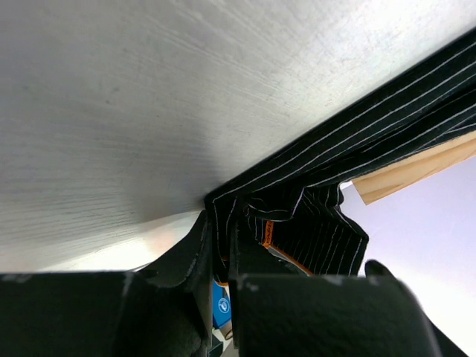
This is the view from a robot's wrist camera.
> Report fingertip-to-striped fabric at pixel 424,108 range. Measure in centimeters. Reply in plain English.
Distance from the claw tips to the striped fabric at pixel 424,108 is estimated at 9.6 centimeters.
